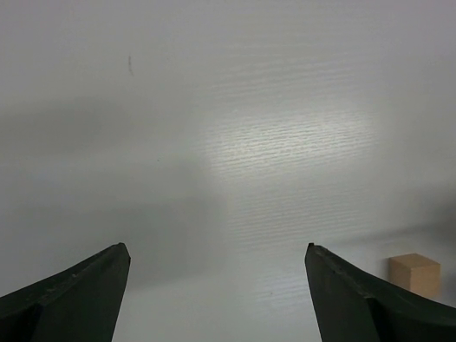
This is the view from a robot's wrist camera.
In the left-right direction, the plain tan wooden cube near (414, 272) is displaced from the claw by six inches to the right.
